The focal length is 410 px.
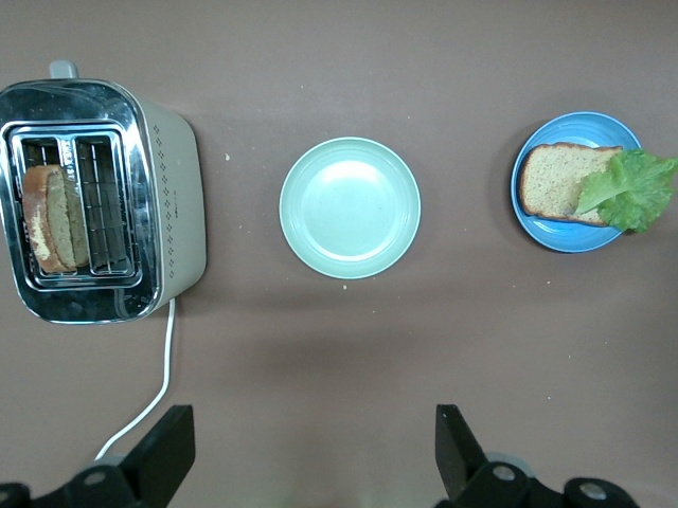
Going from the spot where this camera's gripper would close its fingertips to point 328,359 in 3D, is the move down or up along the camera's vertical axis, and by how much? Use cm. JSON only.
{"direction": "down", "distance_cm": 9.3}

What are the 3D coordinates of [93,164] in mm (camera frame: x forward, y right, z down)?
(430, -263, -100)

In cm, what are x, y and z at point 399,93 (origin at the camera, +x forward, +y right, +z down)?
(57.5, 8.0, -23.3)

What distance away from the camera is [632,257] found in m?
0.62

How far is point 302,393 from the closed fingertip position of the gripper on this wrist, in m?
0.51

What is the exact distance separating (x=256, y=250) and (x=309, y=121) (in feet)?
0.66

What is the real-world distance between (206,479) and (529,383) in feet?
1.79

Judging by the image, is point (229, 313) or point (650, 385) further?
point (650, 385)

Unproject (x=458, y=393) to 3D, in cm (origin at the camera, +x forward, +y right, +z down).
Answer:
(65.2, 18.4, 21.4)

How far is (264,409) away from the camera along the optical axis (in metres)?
0.65

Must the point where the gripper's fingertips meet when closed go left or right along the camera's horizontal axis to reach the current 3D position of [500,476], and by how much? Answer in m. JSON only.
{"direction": "right", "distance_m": 0.050}

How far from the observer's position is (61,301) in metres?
0.42

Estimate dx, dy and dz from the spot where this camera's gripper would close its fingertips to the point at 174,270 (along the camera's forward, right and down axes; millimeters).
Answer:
(301, -181, -49)

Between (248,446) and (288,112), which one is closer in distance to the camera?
(288,112)

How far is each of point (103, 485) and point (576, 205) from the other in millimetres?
639

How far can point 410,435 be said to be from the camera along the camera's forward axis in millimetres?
661

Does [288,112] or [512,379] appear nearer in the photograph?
[288,112]

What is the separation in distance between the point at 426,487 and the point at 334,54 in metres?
0.69

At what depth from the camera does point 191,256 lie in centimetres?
52.4

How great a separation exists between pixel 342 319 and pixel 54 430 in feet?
1.60

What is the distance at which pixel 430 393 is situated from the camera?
650 millimetres

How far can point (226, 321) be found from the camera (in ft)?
2.04

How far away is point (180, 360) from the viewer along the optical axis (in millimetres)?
629

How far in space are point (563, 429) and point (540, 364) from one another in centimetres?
12.3

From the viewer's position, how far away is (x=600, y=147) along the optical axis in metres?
0.58
